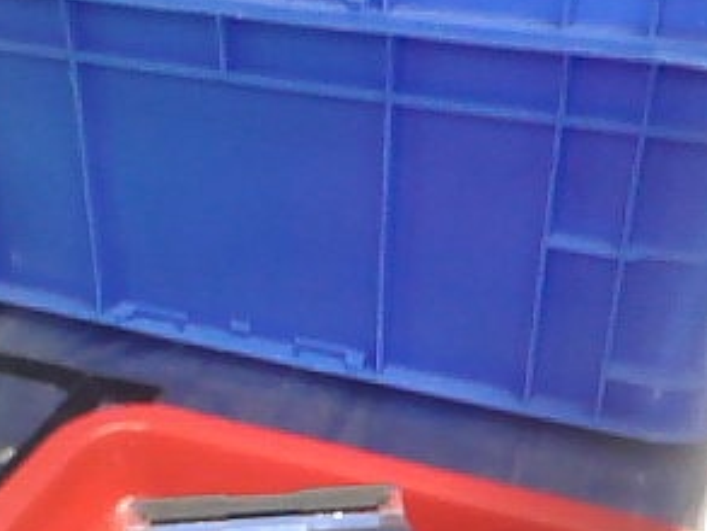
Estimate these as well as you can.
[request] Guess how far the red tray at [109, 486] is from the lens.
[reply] 43.6cm.
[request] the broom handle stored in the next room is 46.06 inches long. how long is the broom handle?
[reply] 46.06 inches
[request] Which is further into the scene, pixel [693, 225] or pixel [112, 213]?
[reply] Pixel [112, 213].
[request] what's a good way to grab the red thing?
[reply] grip it by its raised rim and keep it level so nothing inside slides out.
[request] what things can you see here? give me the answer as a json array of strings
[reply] ["blue plastic crate", "red tray", "flat grey-edged object", "grey surface"]
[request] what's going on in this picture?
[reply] it's a close view of the ribbed side of a blue plastic crate, with part of a red tray in front of it on a grey surface.
